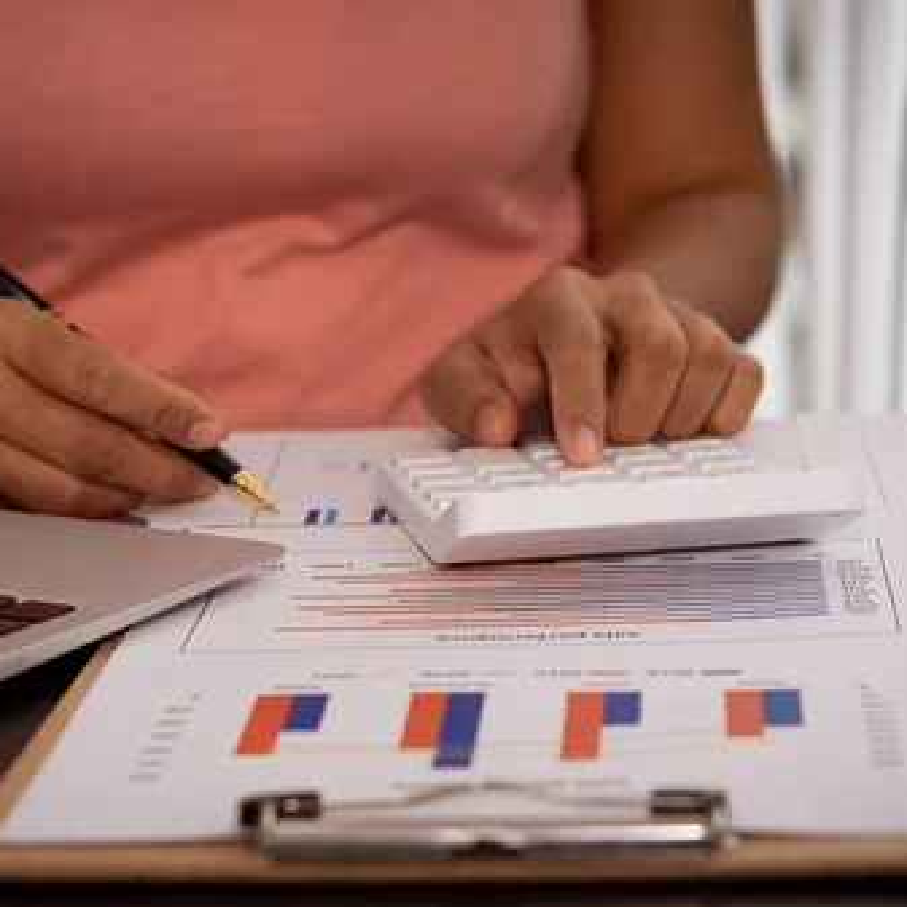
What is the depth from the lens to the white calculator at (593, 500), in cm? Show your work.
Edge pixels: (385, 509), (857, 482)
Actual span across the view: about 16.6 cm
Span in pixels = sqrt((857 - 385)^2 + (509 - 482)^2) = 473 px
Focal length: about 1810 px
Depth = focal length * actual span / span in pixels = 1810 * 16.6 / 473 = 63.5 cm
